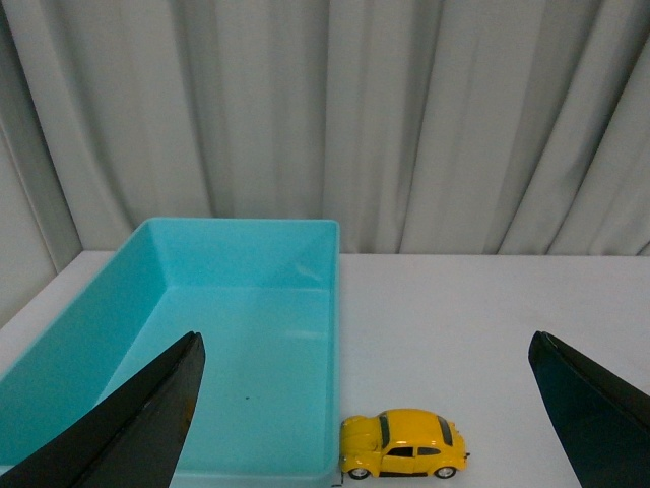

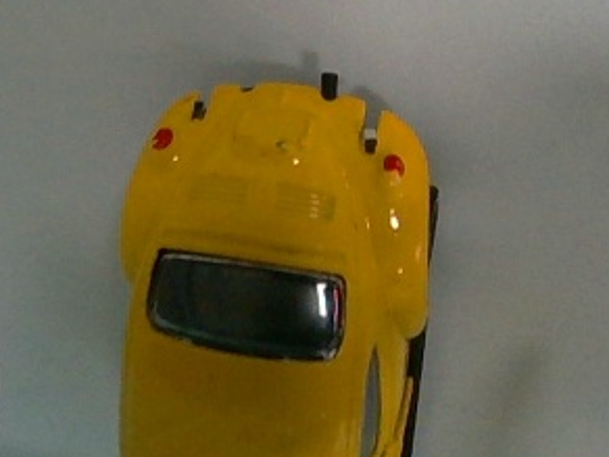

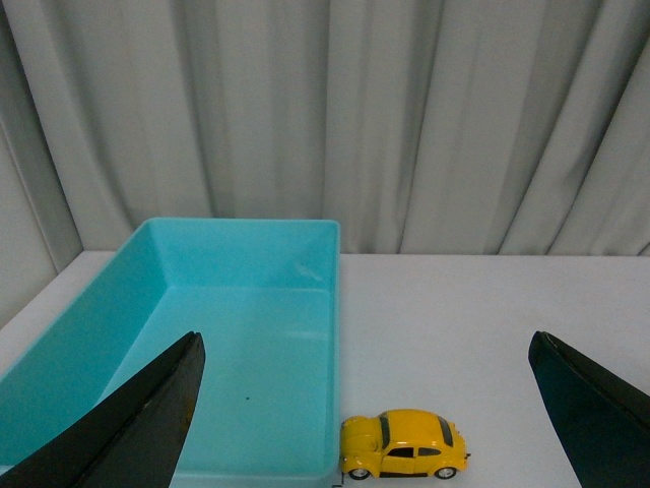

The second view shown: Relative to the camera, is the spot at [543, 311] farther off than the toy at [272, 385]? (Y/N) Y
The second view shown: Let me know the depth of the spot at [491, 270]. 12.9 cm.
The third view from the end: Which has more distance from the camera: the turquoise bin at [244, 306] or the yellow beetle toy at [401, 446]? The turquoise bin is further away.
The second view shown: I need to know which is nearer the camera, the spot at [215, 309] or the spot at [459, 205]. Looks like the spot at [215, 309].
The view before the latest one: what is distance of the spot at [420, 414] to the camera It's roughly 14.3 cm from the lens.
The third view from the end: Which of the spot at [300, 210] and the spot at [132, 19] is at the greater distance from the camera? That's the spot at [300, 210].
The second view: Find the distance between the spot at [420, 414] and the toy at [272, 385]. My estimate is 5.3 cm.
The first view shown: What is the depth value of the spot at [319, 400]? It's about 39.9 cm away.
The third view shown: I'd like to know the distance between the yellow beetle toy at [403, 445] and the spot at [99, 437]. Straight line: 29.0 cm.
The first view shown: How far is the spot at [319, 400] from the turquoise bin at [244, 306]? Straight line: 17.5 cm.
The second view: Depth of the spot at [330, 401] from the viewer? About 9.6 cm.
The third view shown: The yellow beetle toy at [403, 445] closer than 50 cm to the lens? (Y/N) Y
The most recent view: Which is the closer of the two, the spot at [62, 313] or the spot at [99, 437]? The spot at [99, 437] is closer.
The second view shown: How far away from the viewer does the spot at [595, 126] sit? Somewhere near 11.7 cm.
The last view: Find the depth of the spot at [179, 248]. It's 52.9 cm away.
